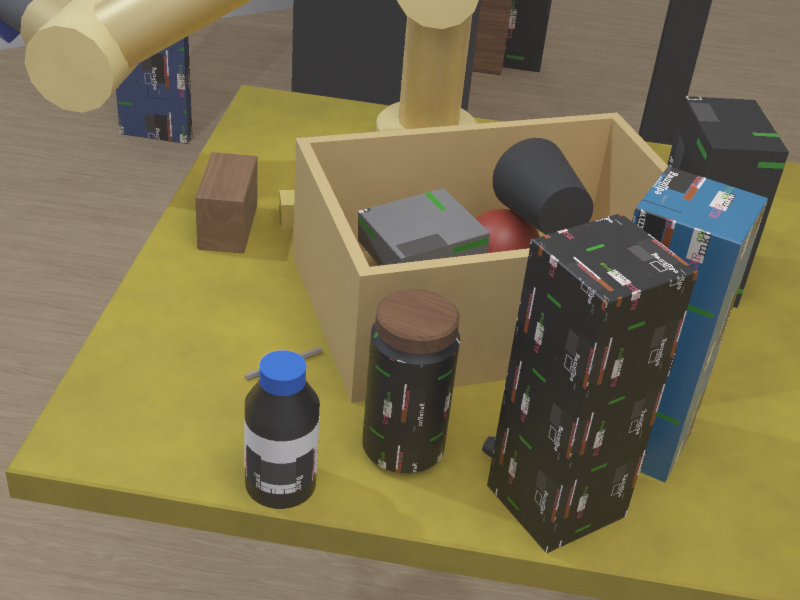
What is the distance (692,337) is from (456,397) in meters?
0.205

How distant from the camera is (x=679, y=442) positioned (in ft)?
2.579

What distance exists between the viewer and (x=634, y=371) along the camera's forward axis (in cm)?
66.9

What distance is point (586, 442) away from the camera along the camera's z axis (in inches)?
27.02

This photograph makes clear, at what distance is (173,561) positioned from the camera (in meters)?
1.809

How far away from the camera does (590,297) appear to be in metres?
0.624

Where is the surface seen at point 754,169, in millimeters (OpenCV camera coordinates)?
(288, -106, 897)

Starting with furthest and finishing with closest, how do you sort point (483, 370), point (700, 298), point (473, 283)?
1. point (483, 370)
2. point (473, 283)
3. point (700, 298)

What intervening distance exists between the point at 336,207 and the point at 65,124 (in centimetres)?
228.3

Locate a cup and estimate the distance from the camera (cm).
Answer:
[541, 186], 88.3 cm

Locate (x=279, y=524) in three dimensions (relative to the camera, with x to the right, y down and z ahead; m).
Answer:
(-0.082, 0.153, 0.754)

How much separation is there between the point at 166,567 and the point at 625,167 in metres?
1.143

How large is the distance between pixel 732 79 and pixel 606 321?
309.2 centimetres

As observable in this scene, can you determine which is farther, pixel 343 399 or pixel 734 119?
pixel 734 119

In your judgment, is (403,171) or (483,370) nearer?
(483,370)

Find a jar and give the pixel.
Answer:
(410, 380)

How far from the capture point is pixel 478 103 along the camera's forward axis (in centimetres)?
321.4

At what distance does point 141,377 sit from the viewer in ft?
2.787

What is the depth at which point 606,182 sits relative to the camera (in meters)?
1.023
